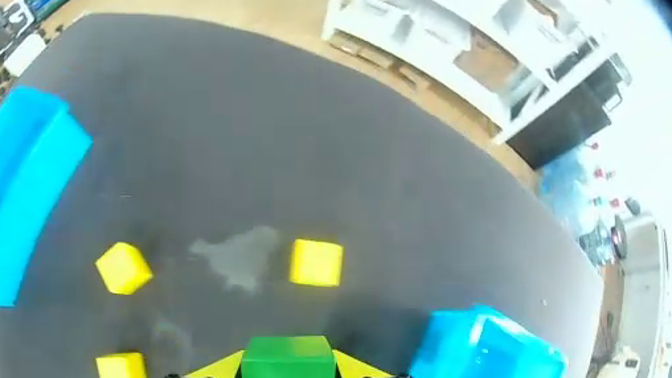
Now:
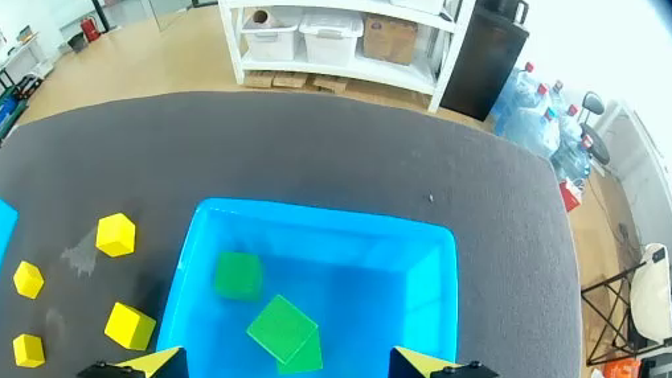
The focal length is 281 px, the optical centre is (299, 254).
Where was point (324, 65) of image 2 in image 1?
[418, 57]
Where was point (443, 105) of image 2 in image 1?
[508, 142]
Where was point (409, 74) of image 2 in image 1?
[490, 101]
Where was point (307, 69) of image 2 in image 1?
[399, 54]
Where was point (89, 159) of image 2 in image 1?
[232, 105]
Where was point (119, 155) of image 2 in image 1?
[292, 125]
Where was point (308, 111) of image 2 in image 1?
[497, 183]
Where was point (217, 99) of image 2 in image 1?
[418, 116]
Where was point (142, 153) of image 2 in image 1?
[331, 143]
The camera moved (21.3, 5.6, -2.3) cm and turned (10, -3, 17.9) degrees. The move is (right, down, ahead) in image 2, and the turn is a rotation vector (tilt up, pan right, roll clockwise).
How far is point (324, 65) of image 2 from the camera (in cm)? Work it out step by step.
In image 1: (418, 57)
Lens distortion: too large to triangulate
Depth ≈ 118.6 cm
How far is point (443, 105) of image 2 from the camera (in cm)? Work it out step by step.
In image 1: (508, 142)
Lens distortion: too large to triangulate
Depth ≈ 123.3 cm
